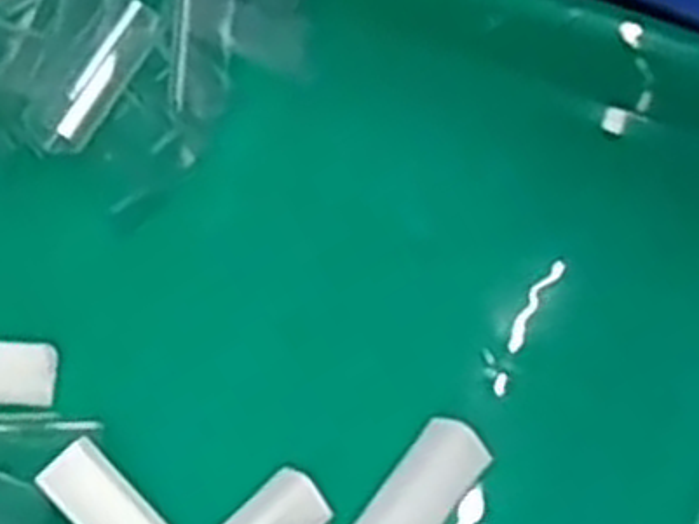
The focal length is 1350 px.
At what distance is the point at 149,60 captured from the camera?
43.6cm

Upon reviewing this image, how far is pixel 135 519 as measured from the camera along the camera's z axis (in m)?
0.368

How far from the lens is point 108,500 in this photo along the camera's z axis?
1.205 feet

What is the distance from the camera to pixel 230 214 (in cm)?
44.4

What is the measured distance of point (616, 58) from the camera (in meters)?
0.451

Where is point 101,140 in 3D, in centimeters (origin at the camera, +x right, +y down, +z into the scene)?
(-7.9, -3.9, 42.9)

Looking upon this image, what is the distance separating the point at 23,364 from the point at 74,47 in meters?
0.110

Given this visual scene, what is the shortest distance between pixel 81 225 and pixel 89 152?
0.93 inches

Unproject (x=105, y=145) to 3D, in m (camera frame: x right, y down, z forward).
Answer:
(-0.078, -0.037, 0.428)

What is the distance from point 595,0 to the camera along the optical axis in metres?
0.444

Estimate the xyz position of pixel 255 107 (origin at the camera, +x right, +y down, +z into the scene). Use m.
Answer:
(-0.031, -0.050, 0.443)

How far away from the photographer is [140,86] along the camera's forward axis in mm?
434

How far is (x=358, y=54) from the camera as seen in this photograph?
1.484 ft

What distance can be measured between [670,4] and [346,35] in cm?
10.4

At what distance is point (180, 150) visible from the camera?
43.4cm
